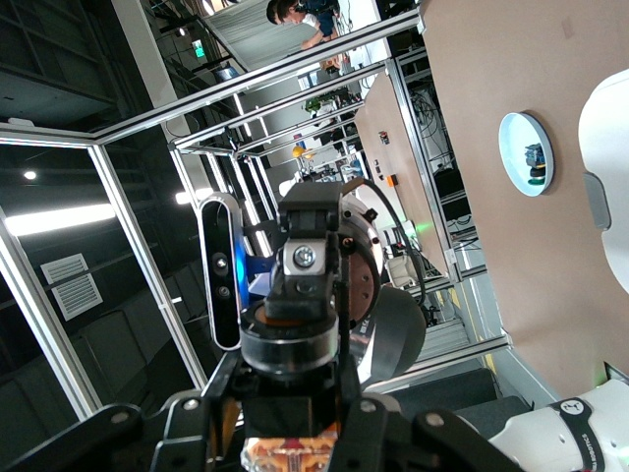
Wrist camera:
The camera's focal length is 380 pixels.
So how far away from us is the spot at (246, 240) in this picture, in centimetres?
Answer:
About 24.3 centimetres
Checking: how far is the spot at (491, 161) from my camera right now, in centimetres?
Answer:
About 102.7 centimetres
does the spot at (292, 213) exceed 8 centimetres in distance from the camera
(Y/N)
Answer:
Y
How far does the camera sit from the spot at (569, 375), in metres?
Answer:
About 0.971 metres
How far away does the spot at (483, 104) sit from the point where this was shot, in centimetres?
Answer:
About 96.0 centimetres
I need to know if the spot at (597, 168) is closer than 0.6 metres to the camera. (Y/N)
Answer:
Y
